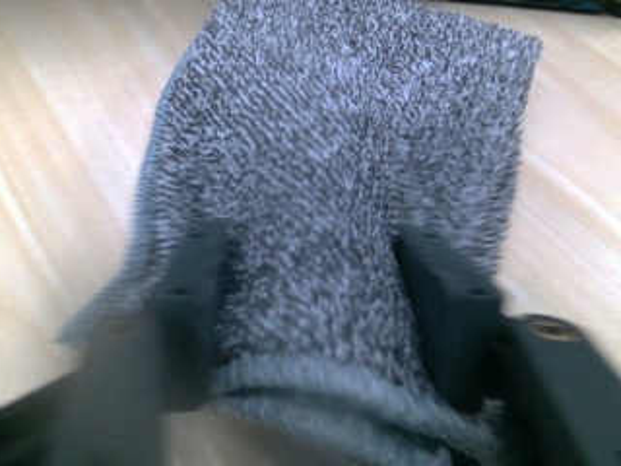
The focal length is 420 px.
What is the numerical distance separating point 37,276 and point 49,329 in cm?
1.6

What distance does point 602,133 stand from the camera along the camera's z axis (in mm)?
153

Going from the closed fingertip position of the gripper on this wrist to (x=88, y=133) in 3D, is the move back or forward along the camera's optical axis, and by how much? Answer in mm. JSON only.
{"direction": "forward", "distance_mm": 20}

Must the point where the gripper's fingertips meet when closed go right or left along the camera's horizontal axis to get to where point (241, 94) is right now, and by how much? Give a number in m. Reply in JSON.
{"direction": "left", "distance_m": 0.019}

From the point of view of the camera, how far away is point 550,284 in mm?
123

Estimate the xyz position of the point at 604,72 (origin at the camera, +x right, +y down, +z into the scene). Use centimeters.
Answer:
(11.0, -6.0, 16.8)

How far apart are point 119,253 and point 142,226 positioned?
1.0 centimetres

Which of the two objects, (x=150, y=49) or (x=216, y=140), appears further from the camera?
(x=150, y=49)

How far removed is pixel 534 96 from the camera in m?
0.154

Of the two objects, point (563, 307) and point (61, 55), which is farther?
point (61, 55)

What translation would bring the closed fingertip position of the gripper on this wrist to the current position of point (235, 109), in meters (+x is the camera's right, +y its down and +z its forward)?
(-0.020, -0.043, 0.010)

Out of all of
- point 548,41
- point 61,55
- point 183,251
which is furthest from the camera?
point 548,41

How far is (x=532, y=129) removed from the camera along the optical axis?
0.145 meters

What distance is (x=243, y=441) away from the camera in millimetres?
81

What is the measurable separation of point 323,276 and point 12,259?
89 mm

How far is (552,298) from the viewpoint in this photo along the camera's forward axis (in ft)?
0.398

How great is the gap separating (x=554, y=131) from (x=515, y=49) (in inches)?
1.25

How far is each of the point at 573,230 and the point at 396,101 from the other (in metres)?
0.065

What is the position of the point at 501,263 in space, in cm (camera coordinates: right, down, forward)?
(5.2, 0.8, 12.2)

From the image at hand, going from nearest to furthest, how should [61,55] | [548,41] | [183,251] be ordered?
[183,251]
[61,55]
[548,41]

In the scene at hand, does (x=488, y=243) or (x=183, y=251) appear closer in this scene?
(x=183, y=251)

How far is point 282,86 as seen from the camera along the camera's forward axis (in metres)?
0.129

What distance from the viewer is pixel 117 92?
143 millimetres

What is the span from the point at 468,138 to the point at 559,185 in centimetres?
3.4

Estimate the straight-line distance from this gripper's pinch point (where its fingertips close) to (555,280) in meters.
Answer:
0.071

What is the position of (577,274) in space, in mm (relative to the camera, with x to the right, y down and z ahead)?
(75, 12, 125)

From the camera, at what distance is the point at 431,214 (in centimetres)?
11.4
